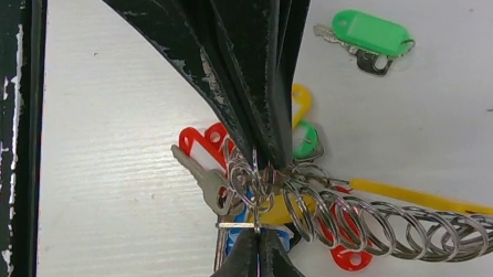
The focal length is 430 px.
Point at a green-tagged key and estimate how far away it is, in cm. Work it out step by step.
Pixel: (371, 38)
Edge pixels: (337, 13), (395, 58)
Apparent size = sqrt((395 - 337)^2 + (58 - 13)^2) = 73 px
True size: about 4.5 cm
Depth = focal length * true size / apparent size = 430 * 4.5 / 73 = 26.5 cm
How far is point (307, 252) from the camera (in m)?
0.24
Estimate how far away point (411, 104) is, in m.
0.25
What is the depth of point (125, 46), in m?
0.27
